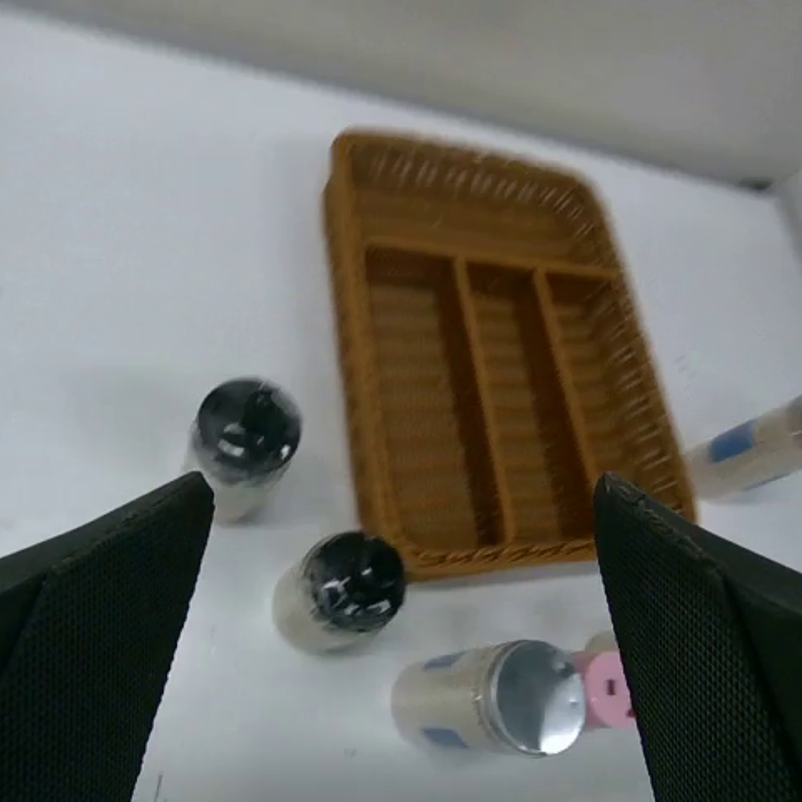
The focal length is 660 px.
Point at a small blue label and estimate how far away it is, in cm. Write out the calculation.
Pixel: (730, 443)
Edge pixels: (709, 453), (752, 434)
Apparent size = √((752 − 709)² + (453 − 434)²) = 47 px
Actual size ≈ 4.5 cm
Depth = focal length × actual size ÷ apparent size = 660 × 4.5 ÷ 47 = 63.2 cm
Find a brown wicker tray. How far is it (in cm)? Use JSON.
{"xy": [463, 346], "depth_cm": 55.3}
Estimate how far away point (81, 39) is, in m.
0.579
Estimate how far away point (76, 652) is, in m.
0.092
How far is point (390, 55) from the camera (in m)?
0.686
